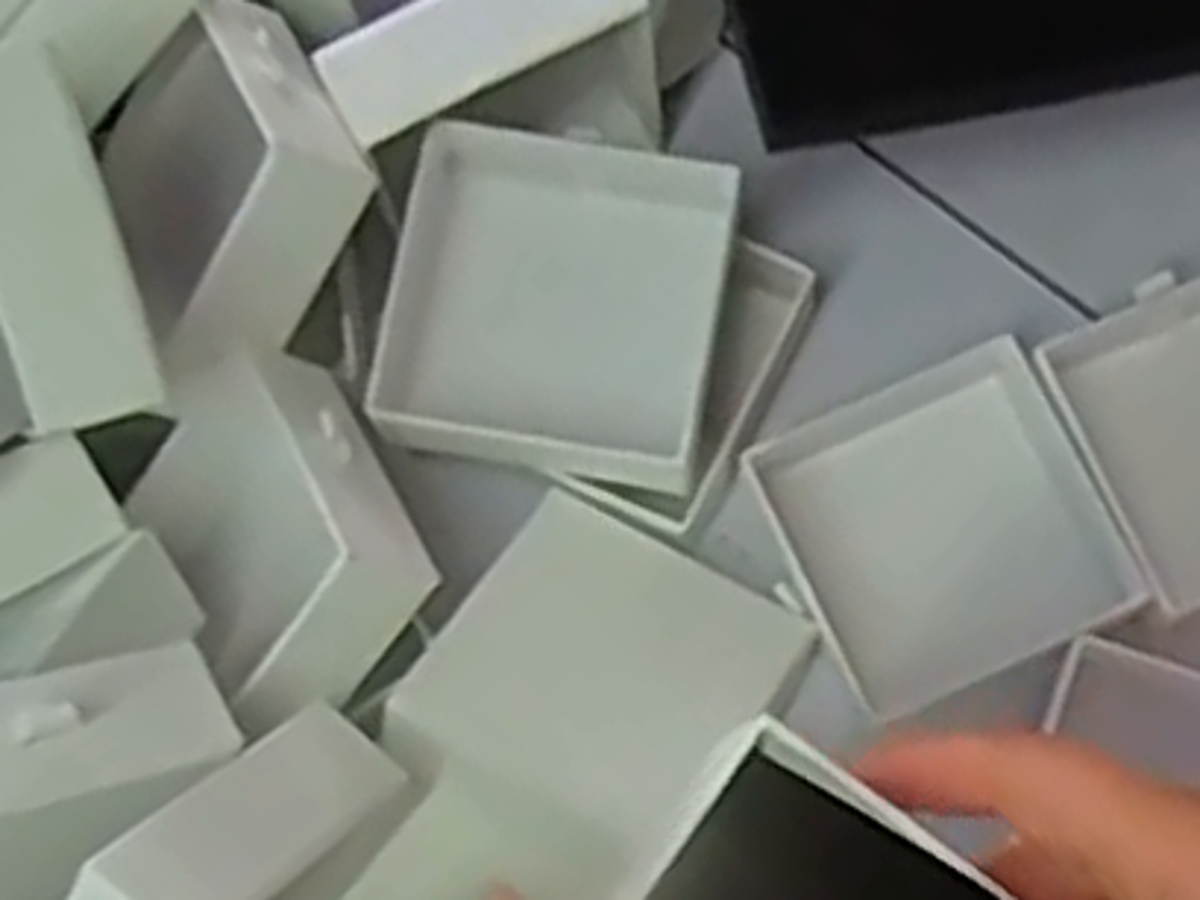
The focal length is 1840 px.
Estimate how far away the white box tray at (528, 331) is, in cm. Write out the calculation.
Edge pixels: (389, 281), (716, 336)
Physical size ~ 9.3 cm
Apparent size = sqrt((716 - 389)**2 + (336 - 281)**2) = 332 px
Depth = focal length * physical size / apparent size = 1840 * 9.3 / 332 = 51.5 cm
